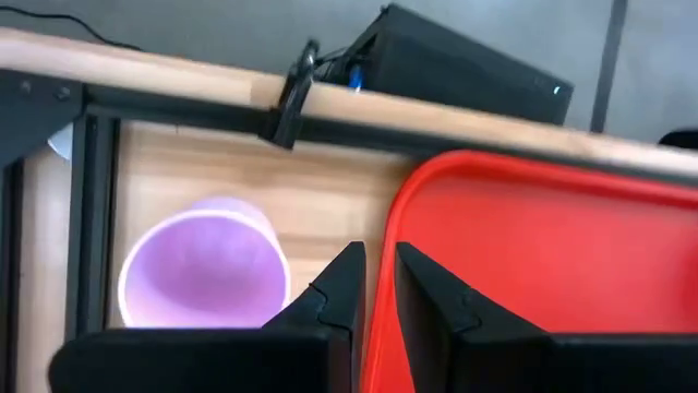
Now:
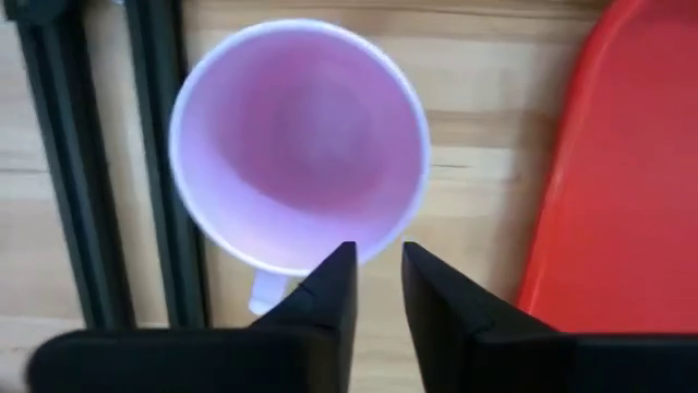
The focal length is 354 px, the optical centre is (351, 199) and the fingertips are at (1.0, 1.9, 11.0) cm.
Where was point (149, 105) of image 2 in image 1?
[80, 233]
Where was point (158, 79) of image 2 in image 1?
[92, 217]
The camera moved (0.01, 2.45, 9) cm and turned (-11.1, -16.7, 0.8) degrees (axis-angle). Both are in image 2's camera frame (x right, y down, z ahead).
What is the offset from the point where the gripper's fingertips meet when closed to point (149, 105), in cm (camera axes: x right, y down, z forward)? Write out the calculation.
In image 1: (80, 233)
Lens distortion: small
Corrected for the turn = (80, 233) rotated by (11.1, 16.7, -0.8) degrees = (217, 166)
Shift in x = 217 - 149 = 68 px
Pixels from centre = 217 - 351 = -134 px
Depth = (focal length × move right - pixels from centre × move ahead) / shift = (354 × 0.01 - (-134) × 9) / 68 = (3.54 - (-1206)) / 68 = 1209.54 / 68 = 17.8 cm
Right of the camera = (x - centre x) × depth / focal length = (149 - 351) × 17.8 / 354 = -10.2 cm
Down from the camera = (y - centre y) × depth / focal length = (105 - 199) × 17.8 / 354 = -4.7 cm
Offset = (right, down, depth) - fingertips = (-10.2, -4.7, 17.8) - (1.0, 1.9, 11.0) = (-11.2, -6.6, 6.8) cm
Would closing now pinch that exact spot? no
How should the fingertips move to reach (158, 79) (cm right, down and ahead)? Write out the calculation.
In image 1: (92, 217)
Lens distortion: small
Corrected for the turn = (92, 217) rotated by (11.1, 16.7, -0.8) degrees = (224, 152)
Shift in y = 152 - 79 = 73 px
Pixels from centre = 152 - 199 = -47 px
Depth = (focal length × move down - pixels from centre × move ahead) / shift = (354 × 2.45 - (-47) × 9) / 73 = (867.3 - (-423)) / 73 = 1290.3 / 73 = 17.7 cm
Right of the camera = (x - centre x) × depth / focal length = (158 - 351) × 17.7 / 354 = -9.7 cm
Down from the camera = (y - centre y) × depth / focal length = (79 - 199) × 17.7 / 354 = -6.0 cm
Offset = (right, down, depth) - fingertips = (-9.7, -6.0, 17.7) - (1.0, 1.9, 11.0) = (-10.7, -7.9, 6.7) cm
Would closing now pinch that exact spot? no
